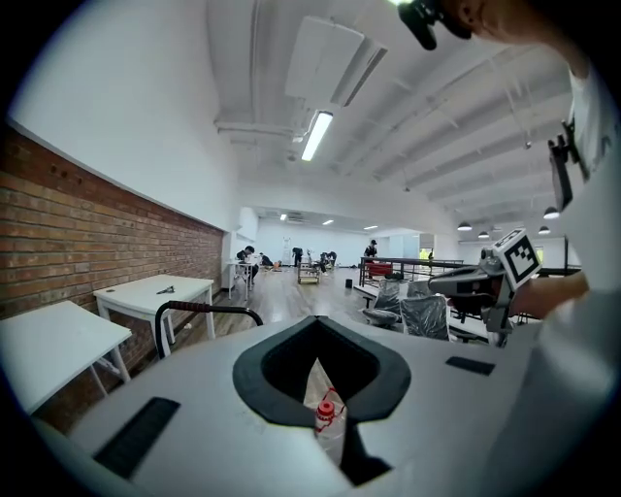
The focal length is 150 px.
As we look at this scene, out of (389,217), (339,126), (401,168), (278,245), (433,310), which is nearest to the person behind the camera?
(433,310)

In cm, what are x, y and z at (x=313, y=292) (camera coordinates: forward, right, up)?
(366.5, 1.1, -118.6)

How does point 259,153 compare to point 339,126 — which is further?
point 259,153

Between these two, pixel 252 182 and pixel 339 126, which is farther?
pixel 252 182

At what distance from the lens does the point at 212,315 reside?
1.186 m

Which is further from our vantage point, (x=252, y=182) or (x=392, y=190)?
(x=392, y=190)

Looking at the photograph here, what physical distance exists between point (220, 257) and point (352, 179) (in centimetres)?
402.5

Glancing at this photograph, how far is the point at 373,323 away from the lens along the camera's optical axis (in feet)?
6.240

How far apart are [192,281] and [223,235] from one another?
2.294 metres

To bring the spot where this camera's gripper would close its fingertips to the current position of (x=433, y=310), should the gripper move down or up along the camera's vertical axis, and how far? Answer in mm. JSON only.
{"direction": "down", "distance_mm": 568}

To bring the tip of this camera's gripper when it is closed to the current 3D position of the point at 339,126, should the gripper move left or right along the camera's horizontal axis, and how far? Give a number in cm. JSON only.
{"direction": "right", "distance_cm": 46.3}

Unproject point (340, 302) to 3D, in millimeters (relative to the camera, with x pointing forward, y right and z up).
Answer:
(3050, 579, -1217)

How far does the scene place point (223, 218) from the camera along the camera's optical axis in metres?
2.560

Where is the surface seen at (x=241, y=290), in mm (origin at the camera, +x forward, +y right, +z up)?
(3246, -1741, -1066)

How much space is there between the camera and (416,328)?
108.9cm

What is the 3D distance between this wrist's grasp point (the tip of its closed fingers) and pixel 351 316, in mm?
2572

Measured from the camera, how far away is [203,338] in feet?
4.215

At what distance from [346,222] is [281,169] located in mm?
2735

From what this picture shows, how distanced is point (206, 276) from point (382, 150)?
4.385 m

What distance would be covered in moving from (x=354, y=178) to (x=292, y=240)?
306.4cm

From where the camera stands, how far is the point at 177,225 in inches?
51.64

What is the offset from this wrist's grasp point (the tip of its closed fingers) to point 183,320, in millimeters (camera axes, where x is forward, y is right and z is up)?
(1269, -1648, -889)

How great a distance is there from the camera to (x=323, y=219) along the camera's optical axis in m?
5.155

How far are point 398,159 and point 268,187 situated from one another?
3312 millimetres

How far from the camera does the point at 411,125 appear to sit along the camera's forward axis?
1.816 metres

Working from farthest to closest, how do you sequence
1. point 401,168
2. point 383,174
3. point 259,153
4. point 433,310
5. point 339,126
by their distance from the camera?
point 383,174, point 401,168, point 259,153, point 339,126, point 433,310

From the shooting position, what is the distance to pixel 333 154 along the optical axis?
121.92 inches
